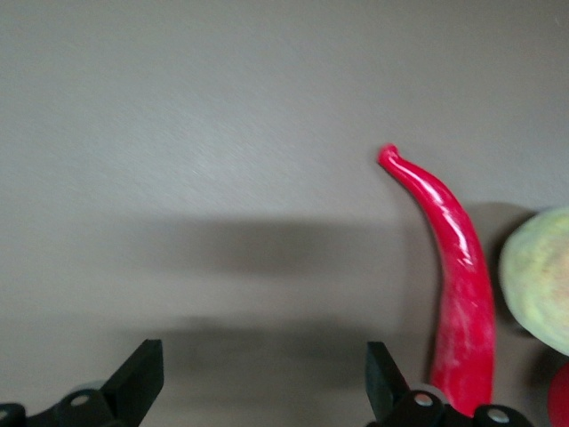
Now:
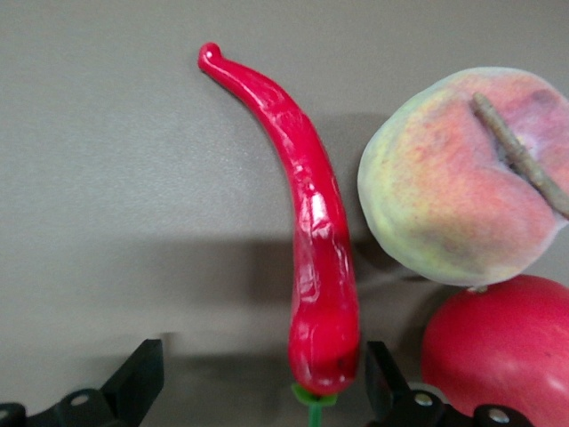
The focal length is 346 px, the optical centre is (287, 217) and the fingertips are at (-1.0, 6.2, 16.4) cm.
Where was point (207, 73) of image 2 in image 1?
[384, 166]
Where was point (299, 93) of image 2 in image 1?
[452, 183]
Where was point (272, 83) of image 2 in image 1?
[441, 183]
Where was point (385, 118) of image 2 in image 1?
[521, 210]
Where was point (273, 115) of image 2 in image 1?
[443, 210]
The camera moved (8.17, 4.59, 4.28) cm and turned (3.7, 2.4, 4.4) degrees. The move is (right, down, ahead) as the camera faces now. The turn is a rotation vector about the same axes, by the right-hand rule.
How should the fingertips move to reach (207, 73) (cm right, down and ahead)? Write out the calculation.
In image 1: (384, 166)
Lens distortion: small
With the camera's turn undone = (384, 166) rotated by (-3.7, -2.4, -4.4) degrees = (365, 182)
Shift in x = 365 - 207 = 158 px
Pixels from centre = 365 - 287 = 78 px
Depth = (focal length * move right - pixels from centre * move ahead) / shift = (346 * 8.17 - 78 * 4.28) / 158 = (2826.82 - 333.84) / 158 = 2492.98 / 158 = 15.8 cm
Right of the camera = (x - centre x) * depth / focal length = (207 - 287) * 15.8 / 346 = -3.7 cm
Down from the camera = (y - centre y) * depth / focal length = (73 - 217) * 15.8 / 346 = -6.6 cm
Offset = (right, down, depth) - fingertips = (-3.7, -6.6, 15.8) - (-1.0, 6.2, 16.4) = (-2.7, -12.8, -0.6) cm
Between the fingers? no
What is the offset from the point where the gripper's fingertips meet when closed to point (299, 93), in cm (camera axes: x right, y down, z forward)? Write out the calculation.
In image 1: (452, 183)
Lens distortion: small
With the camera's turn undone = (452, 183) rotated by (-3.7, -2.4, -4.4) degrees = (432, 194)
Shift in x = 432 - 299 = 133 px
Pixels from centre = 432 - 287 = 145 px
Depth = (focal length * move right - pixels from centre * move ahead) / shift = (346 * 8.17 - 145 * 4.28) / 133 = (2826.82 - 620.6) / 133 = 2206.22 / 133 = 16.6 cm
Right of the camera = (x - centre x) * depth / focal length = (299 - 287) * 16.6 / 346 = 0.6 cm
Down from the camera = (y - centre y) * depth / focal length = (93 - 217) * 16.6 / 346 = -5.9 cm
Offset = (right, down, depth) - fingertips = (0.6, -5.9, 16.6) - (-1.0, 6.2, 16.4) = (1.6, -12.1, 0.2) cm
Between the fingers? no
